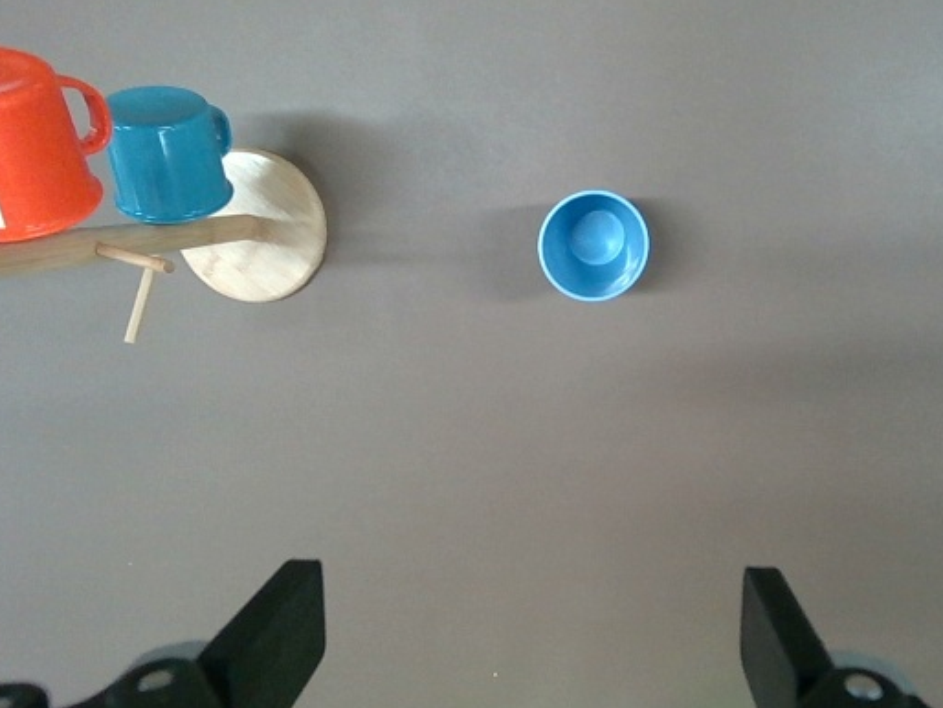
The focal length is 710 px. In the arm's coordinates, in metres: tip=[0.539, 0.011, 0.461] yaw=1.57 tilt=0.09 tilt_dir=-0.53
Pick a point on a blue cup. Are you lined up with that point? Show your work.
Blue cup: at (173, 138)
Going straight down, the gripper lands at: (592, 322)
Gap right in the image ≈ -0.264 m
Gap up in the image ≈ 0.147 m
Image right, in the arm's axes = (cos(yaw), sin(yaw)) = (cos(1.57), sin(1.57)) = (0.001, 1.000)
Image up, in the arm's axes = (-sin(yaw), cos(yaw)) = (-1.000, 0.001)
Move = gap right × image right + gap up × image up = -0.264 × (0.001, 1.000) + 0.147 × (-1.000, 0.001) = (-0.147, -0.264) m
Target = tip + move = (0.539, 0.011) + (-0.147, -0.264) = (0.392, -0.253) m
Distance to move = √((-0.147)² + (-0.264)²) = 0.302 m
Lined up (within 0.02 m)? 0.302 ≥ 0.02, so no
